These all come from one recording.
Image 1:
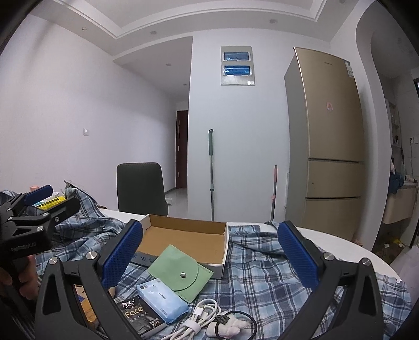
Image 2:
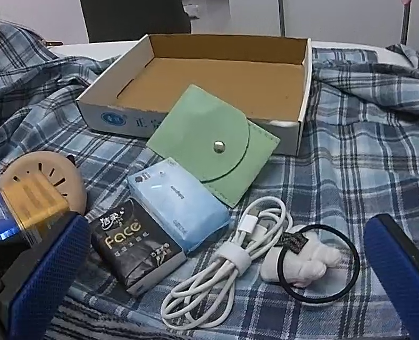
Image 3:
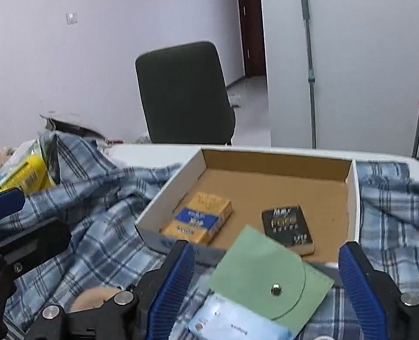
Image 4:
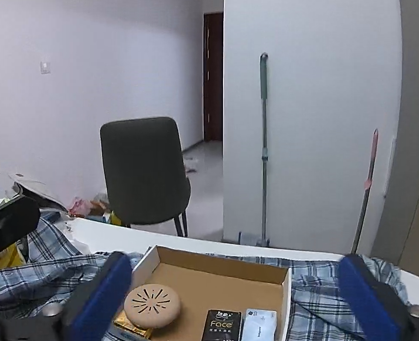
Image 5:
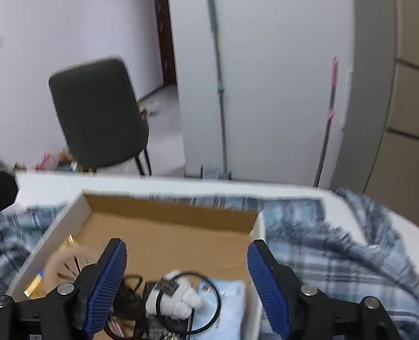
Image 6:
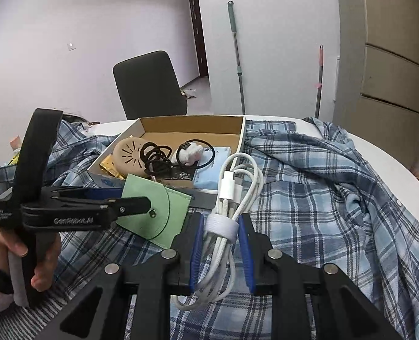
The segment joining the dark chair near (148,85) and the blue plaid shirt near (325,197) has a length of 107.5cm.
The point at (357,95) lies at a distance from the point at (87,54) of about 228.6cm.
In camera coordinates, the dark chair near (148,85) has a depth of 98.9cm.
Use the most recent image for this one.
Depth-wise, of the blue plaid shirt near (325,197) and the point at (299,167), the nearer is the blue plaid shirt near (325,197).
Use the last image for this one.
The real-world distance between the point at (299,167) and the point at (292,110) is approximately 118.8cm.
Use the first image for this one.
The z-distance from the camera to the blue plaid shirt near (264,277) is 24.7cm.
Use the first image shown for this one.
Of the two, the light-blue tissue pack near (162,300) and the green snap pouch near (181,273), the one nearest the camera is the light-blue tissue pack.
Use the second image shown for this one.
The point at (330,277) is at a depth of 20.1cm.
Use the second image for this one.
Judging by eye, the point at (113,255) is 21.2cm from the camera.
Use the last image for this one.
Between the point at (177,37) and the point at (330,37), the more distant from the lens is the point at (177,37).
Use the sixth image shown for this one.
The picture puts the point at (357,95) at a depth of 65.3cm.
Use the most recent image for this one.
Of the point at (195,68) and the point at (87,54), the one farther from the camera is the point at (195,68).
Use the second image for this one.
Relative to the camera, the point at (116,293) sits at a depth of 21.4cm.
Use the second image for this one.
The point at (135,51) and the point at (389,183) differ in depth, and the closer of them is the point at (389,183).
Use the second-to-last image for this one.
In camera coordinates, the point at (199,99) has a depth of 127.4cm.
